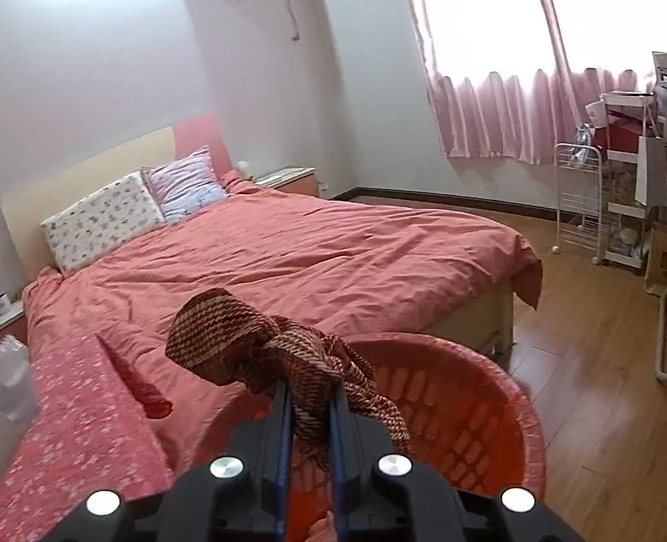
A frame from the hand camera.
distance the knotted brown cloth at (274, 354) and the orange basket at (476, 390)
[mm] About 250 millimetres.
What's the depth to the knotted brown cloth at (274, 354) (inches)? Roughly 4.8 inches.
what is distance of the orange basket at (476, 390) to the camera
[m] Maybe 0.316 metres.
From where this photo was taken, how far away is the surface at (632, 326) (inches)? That's 48.2 inches.
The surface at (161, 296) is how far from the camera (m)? 1.291 metres or so.
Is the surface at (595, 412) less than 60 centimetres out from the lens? nope
